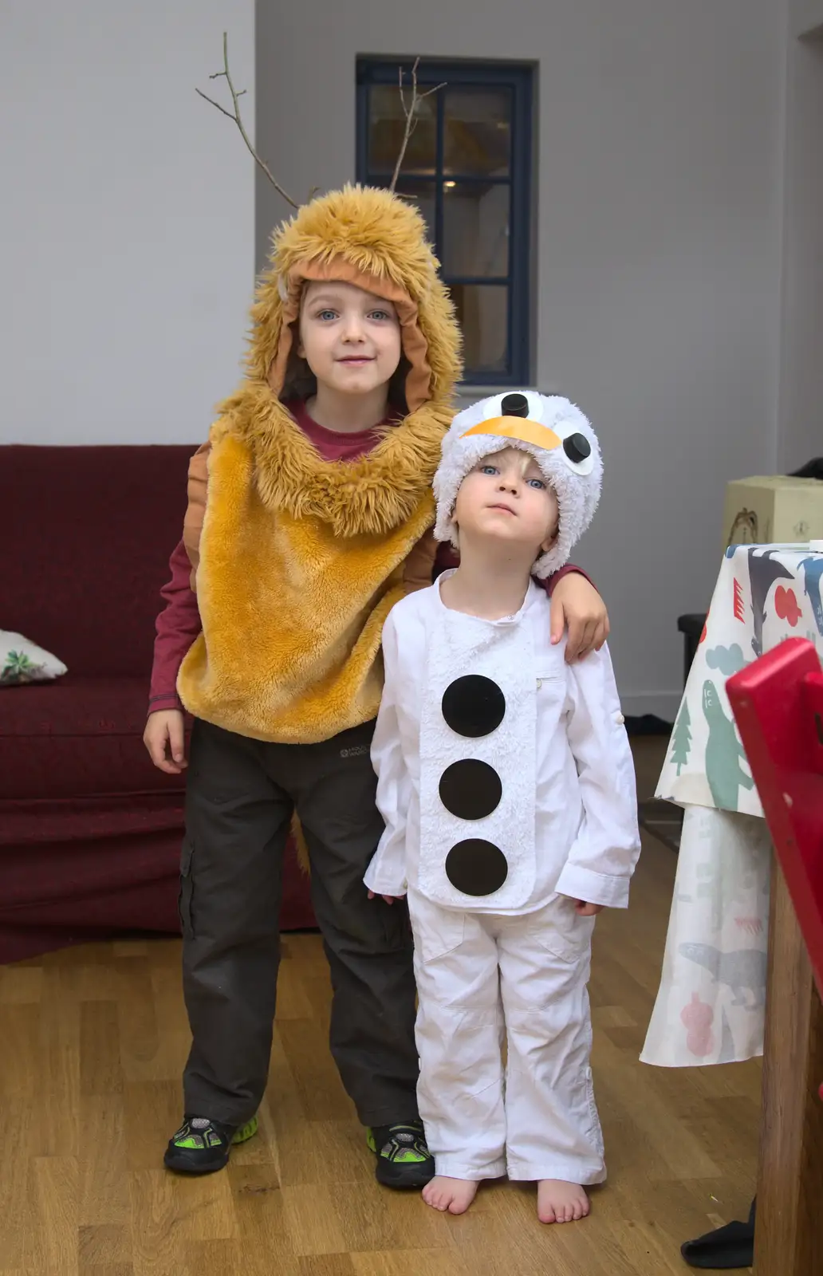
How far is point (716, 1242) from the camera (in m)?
1.530
